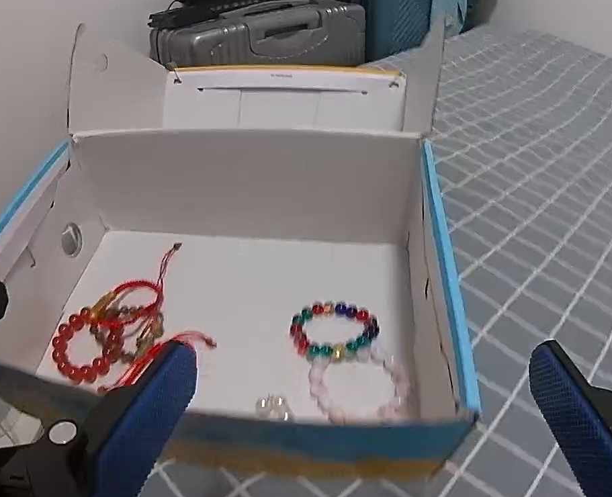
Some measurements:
**Question:** The spot at pixel column 516, row 156 further away than the spot at pixel column 437, row 213? (yes/no)
**Answer:** Yes.

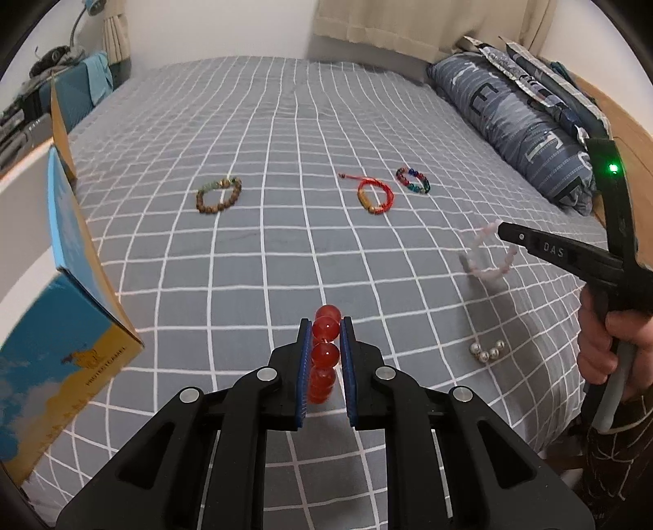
**Question:** The spot at pixel column 161, row 395 further away than the spot at pixel column 468, row 153? (yes/no)
**Answer:** No.

